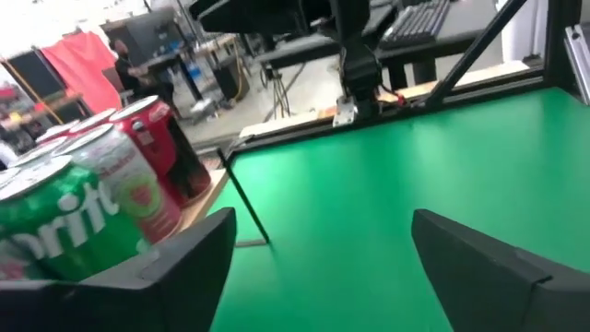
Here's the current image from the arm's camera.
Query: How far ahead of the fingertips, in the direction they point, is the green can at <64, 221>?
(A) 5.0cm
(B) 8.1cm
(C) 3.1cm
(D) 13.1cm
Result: B
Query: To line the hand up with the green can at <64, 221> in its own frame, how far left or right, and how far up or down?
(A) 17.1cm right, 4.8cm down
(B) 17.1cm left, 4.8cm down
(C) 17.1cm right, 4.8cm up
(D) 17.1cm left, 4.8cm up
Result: B
